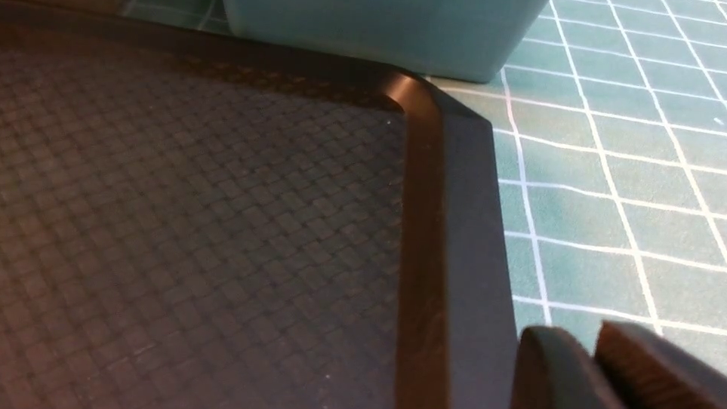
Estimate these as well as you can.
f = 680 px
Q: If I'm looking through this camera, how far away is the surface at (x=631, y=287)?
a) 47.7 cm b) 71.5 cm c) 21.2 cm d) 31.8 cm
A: d
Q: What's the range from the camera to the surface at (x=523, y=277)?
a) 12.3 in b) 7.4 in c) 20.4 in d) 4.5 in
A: a
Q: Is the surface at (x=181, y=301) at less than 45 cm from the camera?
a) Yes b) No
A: a
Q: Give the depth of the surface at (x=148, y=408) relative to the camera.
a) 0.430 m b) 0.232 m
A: b
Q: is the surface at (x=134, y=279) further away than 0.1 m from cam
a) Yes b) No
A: a
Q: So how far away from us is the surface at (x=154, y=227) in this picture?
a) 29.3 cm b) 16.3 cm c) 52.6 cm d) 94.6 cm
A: a
